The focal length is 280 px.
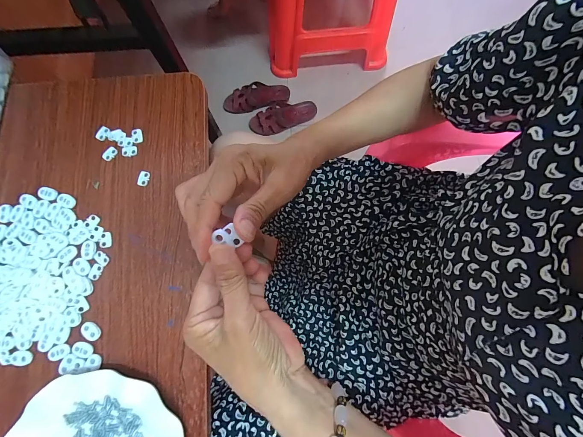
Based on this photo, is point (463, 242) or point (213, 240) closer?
point (213, 240)

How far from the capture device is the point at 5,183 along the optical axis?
35.3cm

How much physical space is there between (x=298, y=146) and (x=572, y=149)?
0.648 ft

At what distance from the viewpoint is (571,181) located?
18.4cm

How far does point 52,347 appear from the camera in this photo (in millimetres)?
310

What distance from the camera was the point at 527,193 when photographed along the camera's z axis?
197 mm

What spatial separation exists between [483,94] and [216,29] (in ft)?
3.703

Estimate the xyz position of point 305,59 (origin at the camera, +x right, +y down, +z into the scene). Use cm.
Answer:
(5.0, -55.6, 96.8)

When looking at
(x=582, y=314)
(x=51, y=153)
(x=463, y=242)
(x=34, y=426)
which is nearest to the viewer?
(x=582, y=314)

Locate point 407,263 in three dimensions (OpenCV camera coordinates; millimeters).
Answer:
(149, 58, 359)

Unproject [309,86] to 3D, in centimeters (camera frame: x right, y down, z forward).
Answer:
(6.8, -50.5, 106.2)

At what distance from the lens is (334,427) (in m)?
0.201

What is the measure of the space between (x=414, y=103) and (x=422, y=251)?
7.03 inches

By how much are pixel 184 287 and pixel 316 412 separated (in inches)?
7.96

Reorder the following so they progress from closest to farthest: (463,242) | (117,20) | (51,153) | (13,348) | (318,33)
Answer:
(463,242), (13,348), (51,153), (117,20), (318,33)

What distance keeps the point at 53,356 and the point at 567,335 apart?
0.460m

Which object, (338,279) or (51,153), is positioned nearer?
(51,153)

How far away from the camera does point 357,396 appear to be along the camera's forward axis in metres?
0.395

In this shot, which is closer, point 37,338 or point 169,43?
point 37,338

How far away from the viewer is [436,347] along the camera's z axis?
1.041 feet

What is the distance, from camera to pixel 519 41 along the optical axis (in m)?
0.210

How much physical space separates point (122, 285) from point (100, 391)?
0.110m

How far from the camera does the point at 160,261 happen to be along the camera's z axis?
33.4 centimetres
